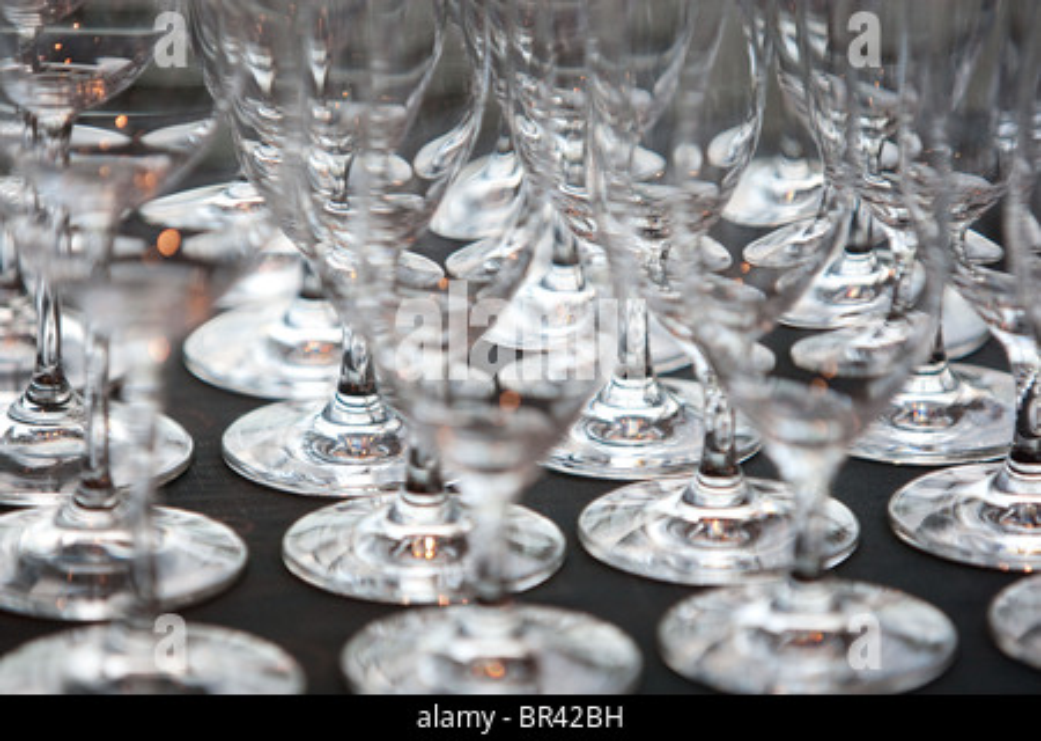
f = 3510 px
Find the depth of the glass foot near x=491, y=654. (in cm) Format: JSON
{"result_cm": 76.0}
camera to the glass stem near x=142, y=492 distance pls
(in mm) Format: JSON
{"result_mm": 764}
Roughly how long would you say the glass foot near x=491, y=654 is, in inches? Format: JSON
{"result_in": 2.6}
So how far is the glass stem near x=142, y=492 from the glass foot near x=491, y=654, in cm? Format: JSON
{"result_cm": 8.4}
